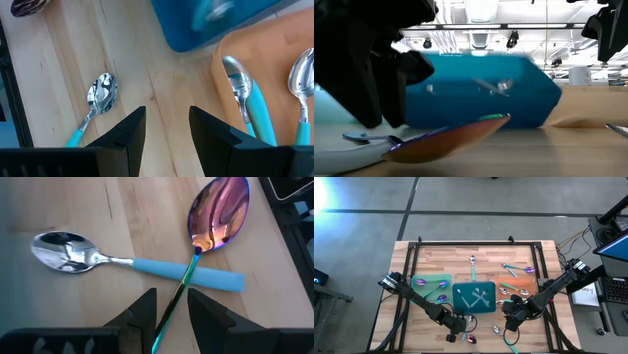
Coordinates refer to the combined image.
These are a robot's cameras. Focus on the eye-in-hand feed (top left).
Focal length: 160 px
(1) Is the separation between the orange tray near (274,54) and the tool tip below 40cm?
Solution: yes
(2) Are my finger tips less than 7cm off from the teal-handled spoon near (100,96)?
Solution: no
